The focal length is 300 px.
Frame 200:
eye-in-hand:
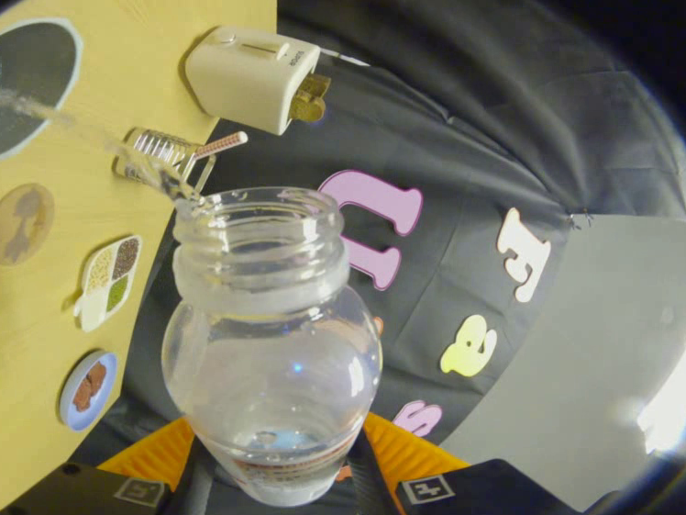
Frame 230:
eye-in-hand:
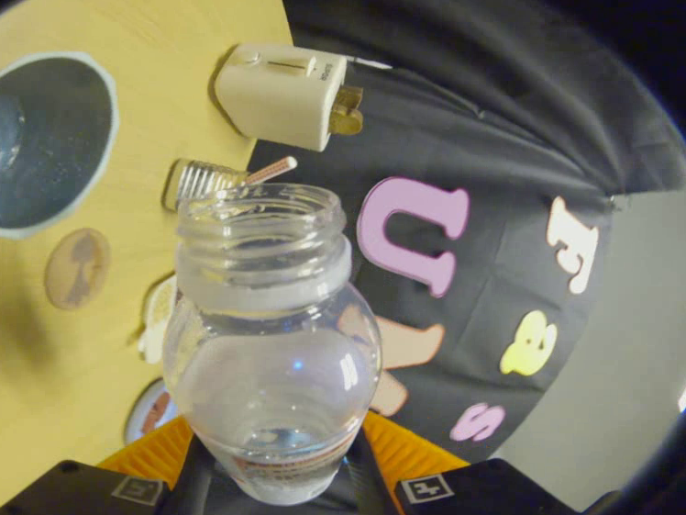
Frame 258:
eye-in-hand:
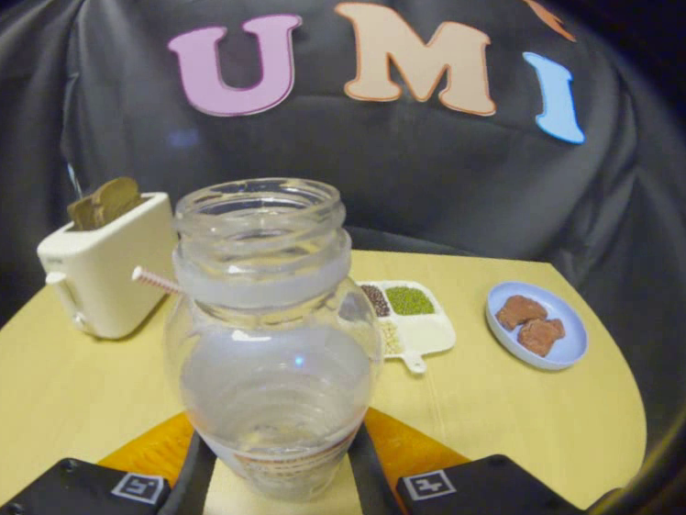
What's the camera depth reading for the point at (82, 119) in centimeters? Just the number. 53.0
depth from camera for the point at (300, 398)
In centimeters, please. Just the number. 7.0
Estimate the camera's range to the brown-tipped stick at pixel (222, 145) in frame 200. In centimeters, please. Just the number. 27.9
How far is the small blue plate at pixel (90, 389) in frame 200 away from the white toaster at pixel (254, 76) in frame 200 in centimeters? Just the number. 64.2
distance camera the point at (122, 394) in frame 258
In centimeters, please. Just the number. 23.8
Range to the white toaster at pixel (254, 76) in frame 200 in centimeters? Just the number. 29.8
